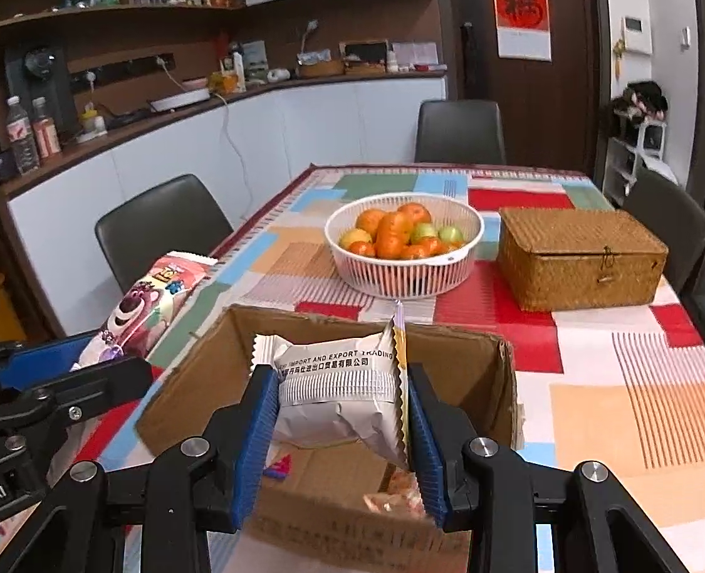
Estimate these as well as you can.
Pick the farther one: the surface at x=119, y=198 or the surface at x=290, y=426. the surface at x=119, y=198
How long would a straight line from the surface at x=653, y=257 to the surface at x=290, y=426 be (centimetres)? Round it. around 58 cm
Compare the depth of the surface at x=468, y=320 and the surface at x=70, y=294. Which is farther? the surface at x=70, y=294
